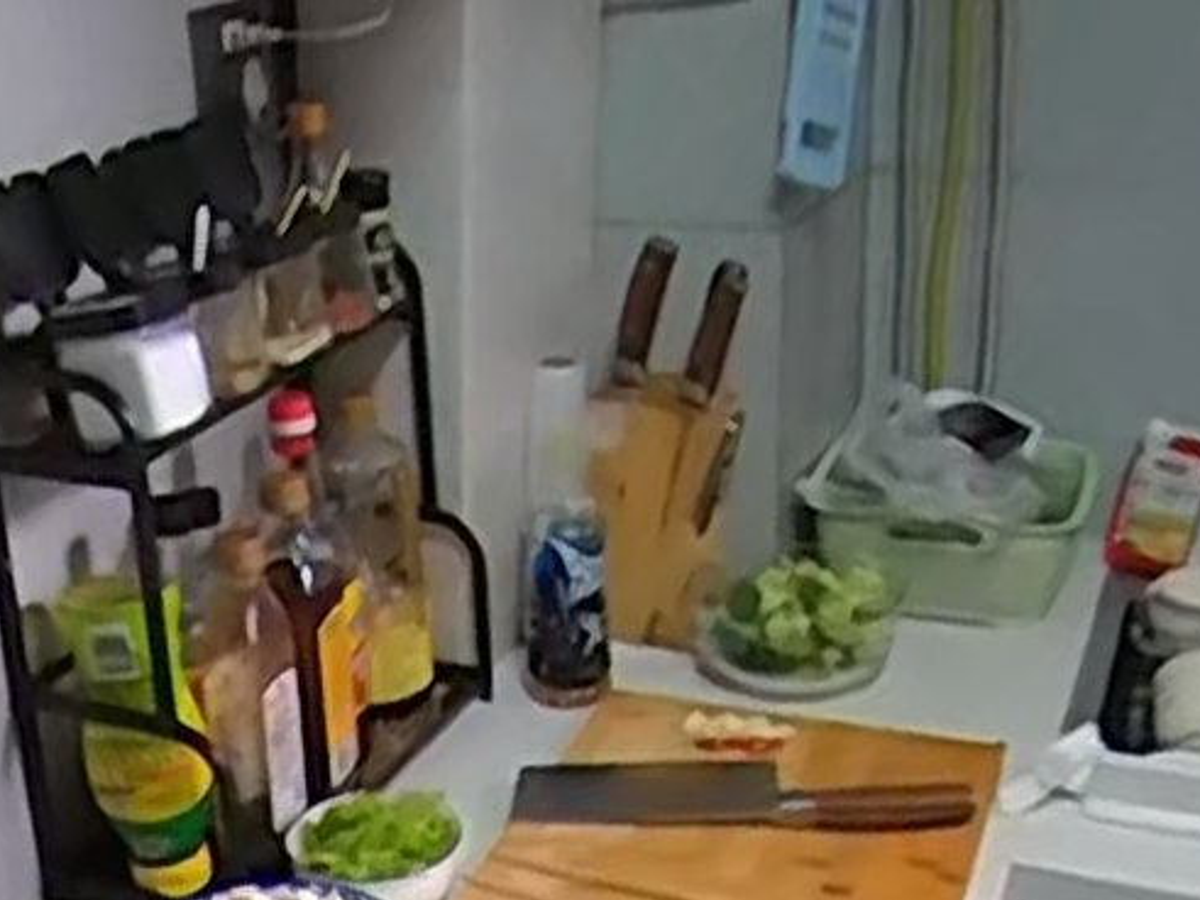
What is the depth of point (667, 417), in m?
1.384
